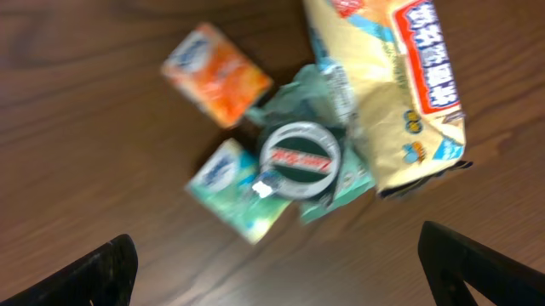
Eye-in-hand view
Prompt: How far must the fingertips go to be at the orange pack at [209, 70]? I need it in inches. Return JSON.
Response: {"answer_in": 6.6}

